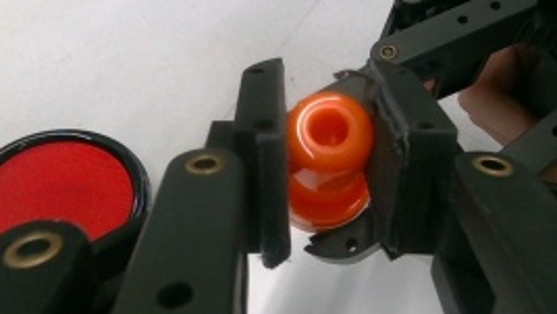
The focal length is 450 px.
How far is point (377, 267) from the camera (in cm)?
19.9
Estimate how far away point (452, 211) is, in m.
0.08
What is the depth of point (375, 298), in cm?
19.0
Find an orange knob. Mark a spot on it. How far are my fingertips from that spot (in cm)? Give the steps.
Where the fingertips would meet: at (313, 122), depth ≈ 10.8 cm
Orange knob: at (327, 119), depth ≈ 10.4 cm
Forward = object depth − fingertip depth = 10.4 − 10.8 = -0.4 cm
Right of the fingertips ≈ 0.3 cm
Down from the fingertips ≈ 0.0 cm
Distance = √(forward² + right² + down²) = √((-0.4)² + 0.3² + 0.0²) = 0.5 cm
